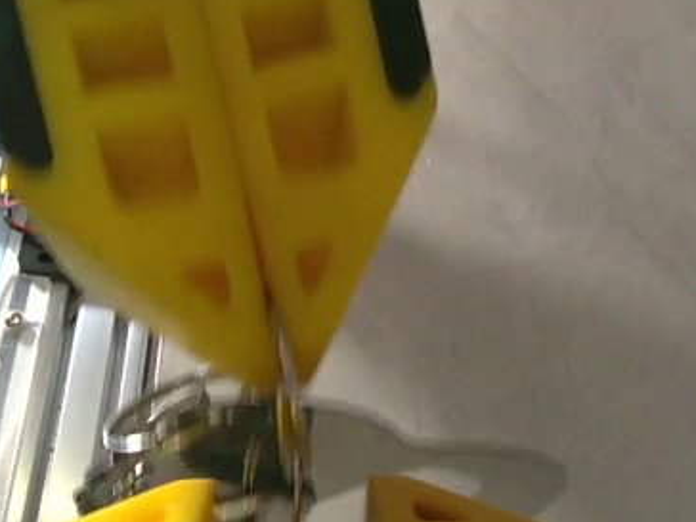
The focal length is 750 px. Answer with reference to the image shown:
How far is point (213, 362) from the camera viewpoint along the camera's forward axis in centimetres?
8.7

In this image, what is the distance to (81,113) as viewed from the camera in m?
0.078

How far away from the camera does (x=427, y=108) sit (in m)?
0.087

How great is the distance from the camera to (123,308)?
0.090 meters

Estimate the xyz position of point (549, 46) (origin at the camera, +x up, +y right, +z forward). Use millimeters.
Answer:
(170, 159, 606)

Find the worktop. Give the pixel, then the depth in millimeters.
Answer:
(593, 257), 518 millimeters

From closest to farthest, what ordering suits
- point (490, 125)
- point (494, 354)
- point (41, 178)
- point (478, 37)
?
point (41, 178) → point (494, 354) → point (490, 125) → point (478, 37)

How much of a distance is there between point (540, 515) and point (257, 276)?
0.387m

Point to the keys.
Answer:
(213, 452)

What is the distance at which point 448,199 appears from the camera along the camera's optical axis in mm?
516

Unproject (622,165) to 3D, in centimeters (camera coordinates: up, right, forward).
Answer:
(7.0, 19.8, 56.2)

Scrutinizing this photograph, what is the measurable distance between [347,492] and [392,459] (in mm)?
32

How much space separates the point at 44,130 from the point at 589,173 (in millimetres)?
520

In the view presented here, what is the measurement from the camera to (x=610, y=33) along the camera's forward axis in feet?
2.062

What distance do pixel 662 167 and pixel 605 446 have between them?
0.737 ft

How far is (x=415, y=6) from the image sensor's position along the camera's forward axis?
0.086 m

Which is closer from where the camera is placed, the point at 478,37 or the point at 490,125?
the point at 490,125

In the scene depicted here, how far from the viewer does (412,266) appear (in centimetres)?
48.5

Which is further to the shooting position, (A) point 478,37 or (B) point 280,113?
(A) point 478,37
